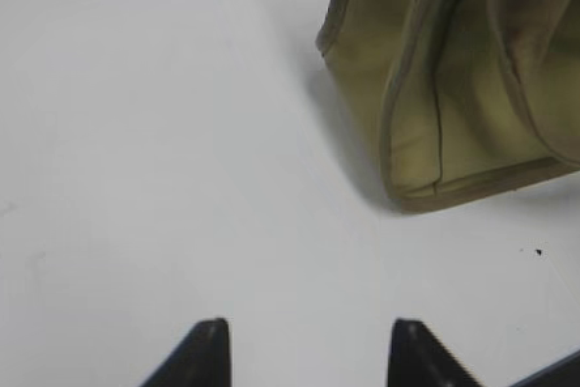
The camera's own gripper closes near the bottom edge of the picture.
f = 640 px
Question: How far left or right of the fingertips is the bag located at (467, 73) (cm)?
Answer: Right 9 cm

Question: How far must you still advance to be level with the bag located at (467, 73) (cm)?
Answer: 26 cm

